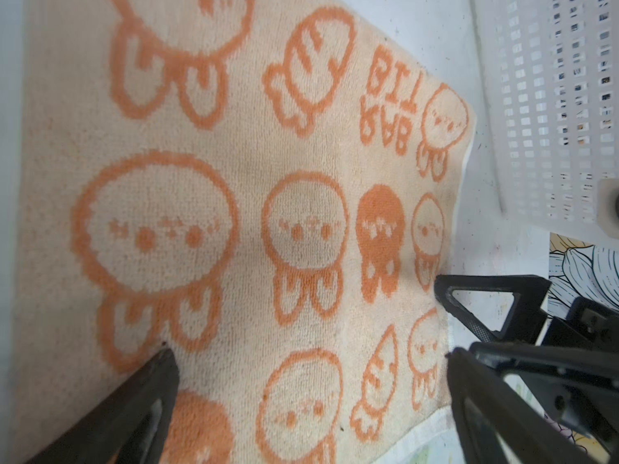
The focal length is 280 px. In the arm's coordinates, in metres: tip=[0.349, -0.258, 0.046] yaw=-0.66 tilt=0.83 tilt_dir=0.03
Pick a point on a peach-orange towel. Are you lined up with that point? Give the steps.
Peach-orange towel: pixel (245, 147)
Spot straight below the gripper: (259, 335)
Gap right in the image ≈ -0.008 m
Gap up in the image ≈ 0.076 m
Image right, in the arm's axes = (cos(yaw), sin(yaw)) = (cos(-0.66), sin(-0.66)) = (0.790, -0.613)
Image up, in the arm's axes = (-sin(yaw), cos(yaw)) = (0.613, 0.790)
Move = gap right × image right + gap up × image up = -0.008 × (0.790, -0.613) + 0.076 × (0.613, 0.790) = (0.040, 0.065) m
Goal = tip + move = (0.349, -0.258) + (0.040, 0.065) = (0.389, -0.193) m
Distance to move = √(0.040² + 0.065²) = 0.076 m
Lined up (within 0.02 m)? 0.076 ≥ 0.02, so no
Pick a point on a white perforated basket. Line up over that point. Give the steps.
White perforated basket: pixel (559, 24)
Spot straight below the gripper: (259, 335)
Gap right in the image ≈ 0.226 m
Gap up in the image ≈ 0.189 m
Image right, in the arm's axes = (cos(yaw), sin(yaw)) = (cos(-0.66), sin(-0.66)) = (0.790, -0.613)
Image up, in the arm's axes = (-sin(yaw), cos(yaw)) = (0.613, 0.790)
Move = gap right × image right + gap up × image up = 0.226 × (0.790, -0.613) + 0.189 × (0.613, 0.790) = (0.294, 0.011) m
Goal = tip + move = (0.349, -0.258) + (0.294, 0.011) = (0.643, -0.247) m
Distance to move = √(0.294² + 0.011²) = 0.294 m
Lined up already (within 0.02 m)? 0.294 ≥ 0.02, so no
